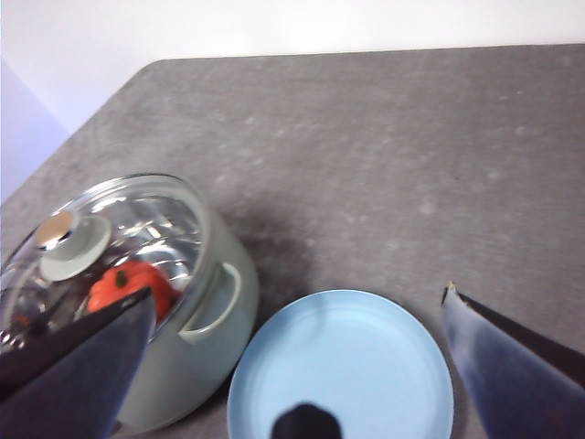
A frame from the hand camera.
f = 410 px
**Question:** The plate located at (366, 366) — how much sideways and how much up or down to line up? Tell me briefly.
**Answer:** The offset is 6.4 cm right and 20.0 cm down.

**Question:** Work out how far the plate located at (366, 366) is from the camera's viewpoint. Tell me briefly.
**Answer:** 39.2 cm, roughly.

